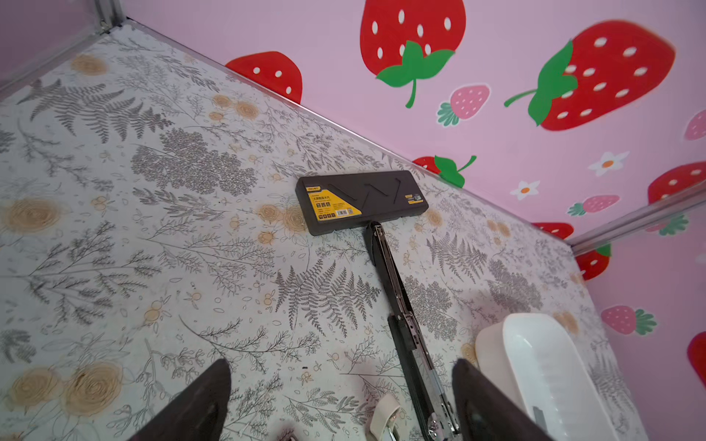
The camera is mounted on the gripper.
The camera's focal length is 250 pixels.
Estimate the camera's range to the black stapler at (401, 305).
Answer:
35.6cm
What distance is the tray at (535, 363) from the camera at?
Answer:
42.5cm
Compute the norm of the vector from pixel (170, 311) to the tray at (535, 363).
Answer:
55.9cm
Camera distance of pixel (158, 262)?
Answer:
28.3cm
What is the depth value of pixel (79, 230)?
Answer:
26.8cm
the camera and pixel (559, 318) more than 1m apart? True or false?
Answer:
false
